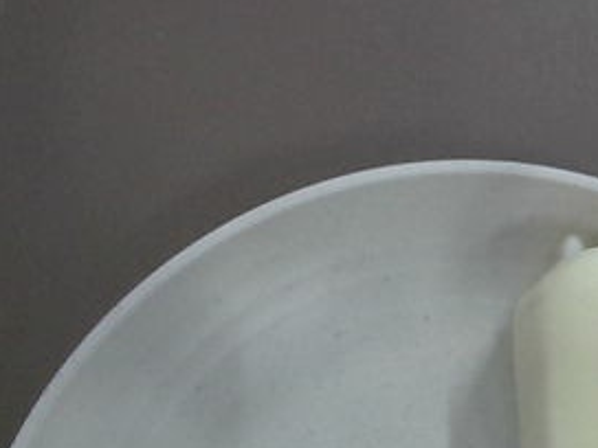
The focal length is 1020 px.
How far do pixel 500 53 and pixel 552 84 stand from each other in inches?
0.60

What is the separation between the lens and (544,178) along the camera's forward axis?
212mm

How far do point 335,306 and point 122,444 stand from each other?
2.03 inches

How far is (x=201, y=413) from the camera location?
219mm

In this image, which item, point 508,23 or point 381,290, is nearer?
point 381,290

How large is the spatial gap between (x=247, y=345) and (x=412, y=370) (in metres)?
0.04

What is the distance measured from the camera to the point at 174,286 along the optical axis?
0.21 metres

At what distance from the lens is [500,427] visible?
0.731 feet

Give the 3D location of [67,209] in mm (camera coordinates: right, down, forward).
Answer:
(-52, -3, 243)

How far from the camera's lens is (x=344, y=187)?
21.3 centimetres

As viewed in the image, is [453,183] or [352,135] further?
[352,135]

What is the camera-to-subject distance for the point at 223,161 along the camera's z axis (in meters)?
0.24

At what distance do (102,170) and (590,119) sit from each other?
0.12 meters

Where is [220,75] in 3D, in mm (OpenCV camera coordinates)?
(-18, -35, 250)

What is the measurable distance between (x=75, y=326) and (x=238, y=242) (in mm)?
48

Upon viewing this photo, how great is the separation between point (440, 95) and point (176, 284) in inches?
3.20

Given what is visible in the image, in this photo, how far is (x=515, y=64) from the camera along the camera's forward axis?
248mm

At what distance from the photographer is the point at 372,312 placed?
225 millimetres

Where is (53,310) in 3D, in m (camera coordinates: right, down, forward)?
(-0.054, 0.019, 0.238)

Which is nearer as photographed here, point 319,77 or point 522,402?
point 522,402

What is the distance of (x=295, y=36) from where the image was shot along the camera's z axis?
25.2cm
